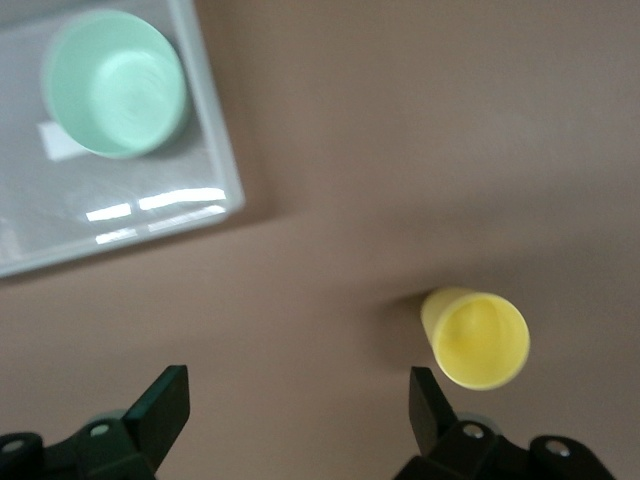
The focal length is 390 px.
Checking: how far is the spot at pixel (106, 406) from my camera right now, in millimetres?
Roughly 401 millimetres from the viewpoint.
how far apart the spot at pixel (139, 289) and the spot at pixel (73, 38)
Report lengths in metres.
Best guess: 0.239 metres.
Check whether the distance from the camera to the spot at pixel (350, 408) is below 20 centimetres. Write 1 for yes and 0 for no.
0
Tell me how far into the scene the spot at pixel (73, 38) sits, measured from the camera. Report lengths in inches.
About 13.7 inches from the camera.
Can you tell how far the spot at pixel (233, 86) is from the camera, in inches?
Close to 14.5 inches.
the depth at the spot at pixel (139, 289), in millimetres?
Somewhere near 388 millimetres.
